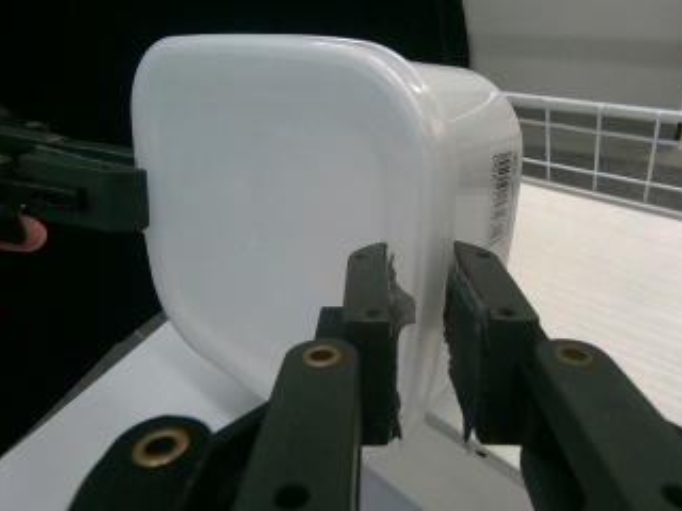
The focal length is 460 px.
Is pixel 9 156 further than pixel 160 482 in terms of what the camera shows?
Yes

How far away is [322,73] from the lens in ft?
0.393

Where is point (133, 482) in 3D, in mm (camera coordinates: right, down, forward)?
(-21, 23, 49)

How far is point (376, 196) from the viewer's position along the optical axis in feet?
0.403

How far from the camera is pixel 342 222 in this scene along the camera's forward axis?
0.471 feet

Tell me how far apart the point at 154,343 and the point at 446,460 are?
1.231 ft

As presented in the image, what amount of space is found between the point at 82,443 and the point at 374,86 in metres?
0.522

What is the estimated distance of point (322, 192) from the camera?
14.6cm

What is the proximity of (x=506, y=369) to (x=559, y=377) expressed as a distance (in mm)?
14

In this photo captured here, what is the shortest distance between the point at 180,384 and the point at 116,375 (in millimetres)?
92

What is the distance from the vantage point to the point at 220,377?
497mm

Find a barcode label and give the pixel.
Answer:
(504,196)

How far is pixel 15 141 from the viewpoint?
188 mm

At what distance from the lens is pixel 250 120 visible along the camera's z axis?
16.0cm

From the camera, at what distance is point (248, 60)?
0.148 m

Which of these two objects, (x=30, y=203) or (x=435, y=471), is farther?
(x=435, y=471)

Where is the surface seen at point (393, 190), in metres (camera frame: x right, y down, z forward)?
(0.013, -0.016, 0.114)

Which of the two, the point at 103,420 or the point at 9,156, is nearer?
the point at 9,156
